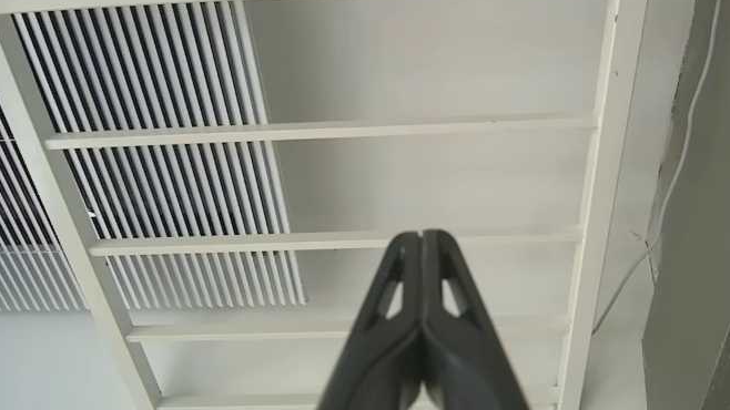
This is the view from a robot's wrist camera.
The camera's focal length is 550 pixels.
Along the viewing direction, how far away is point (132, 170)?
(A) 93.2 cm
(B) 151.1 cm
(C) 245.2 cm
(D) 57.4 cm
(A)
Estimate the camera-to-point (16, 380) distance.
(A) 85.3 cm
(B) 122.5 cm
(B)
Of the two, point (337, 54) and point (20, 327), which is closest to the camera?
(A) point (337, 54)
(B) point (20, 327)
(A)
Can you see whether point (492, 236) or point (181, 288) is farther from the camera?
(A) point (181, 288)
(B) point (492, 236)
(A)
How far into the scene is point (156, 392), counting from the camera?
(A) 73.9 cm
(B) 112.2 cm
(B)
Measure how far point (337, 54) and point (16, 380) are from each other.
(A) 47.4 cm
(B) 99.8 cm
(B)
